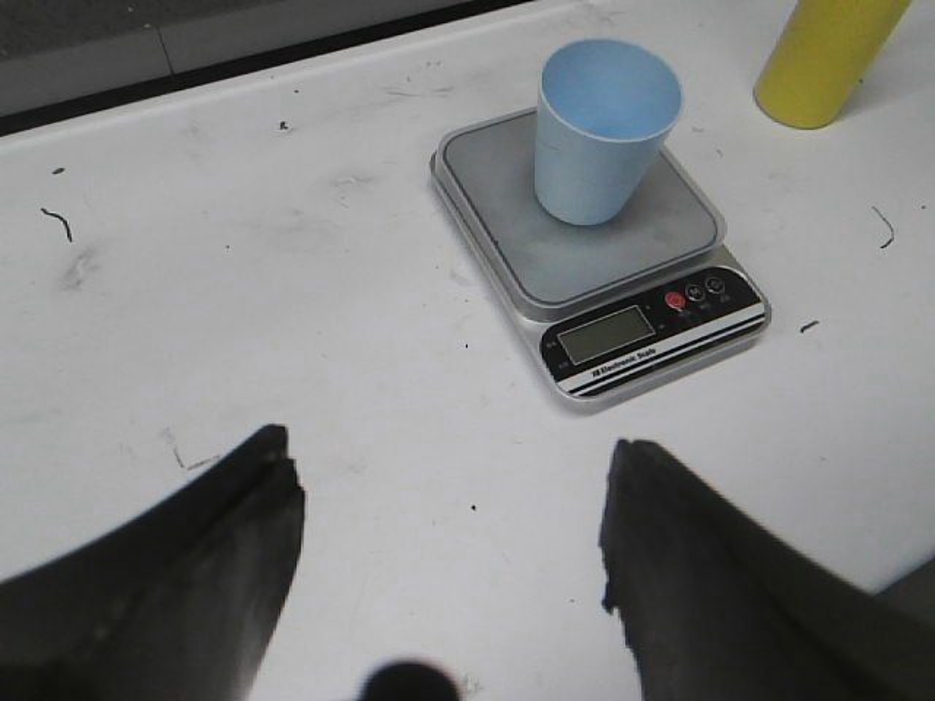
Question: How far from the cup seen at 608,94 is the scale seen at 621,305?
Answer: 4.7in

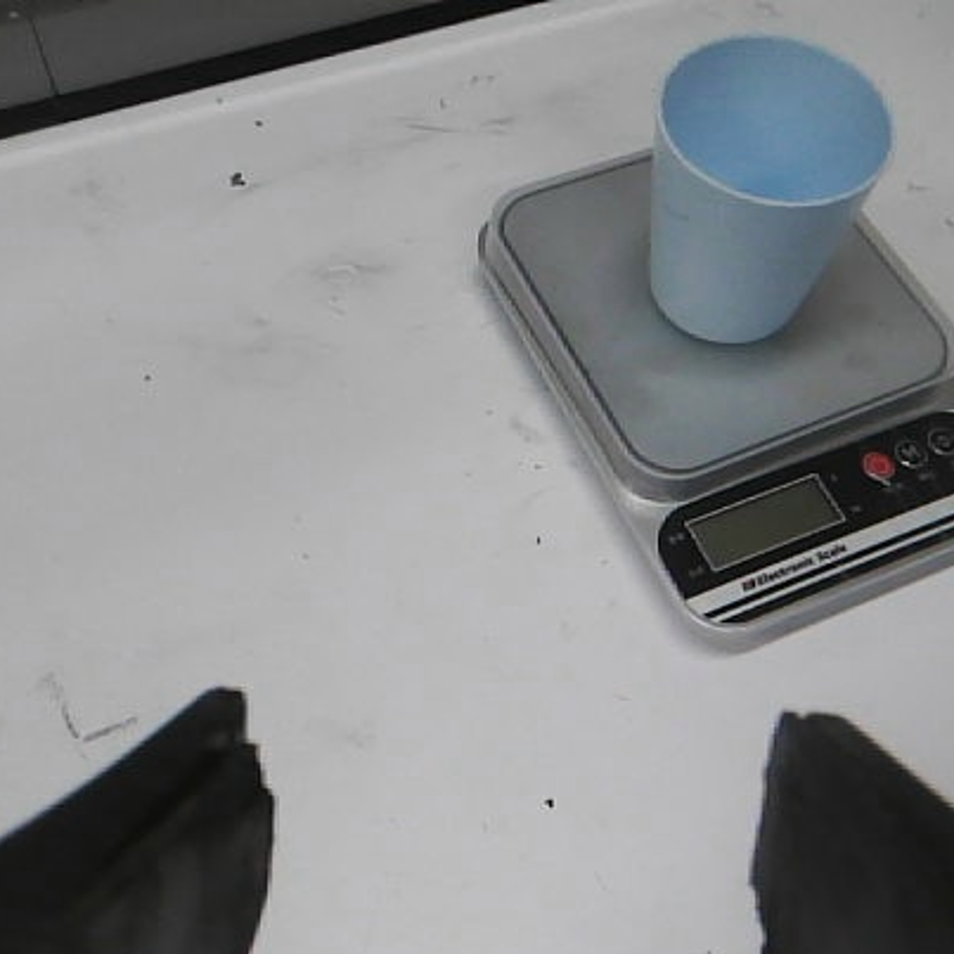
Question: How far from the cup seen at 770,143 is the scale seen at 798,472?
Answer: 4.5in

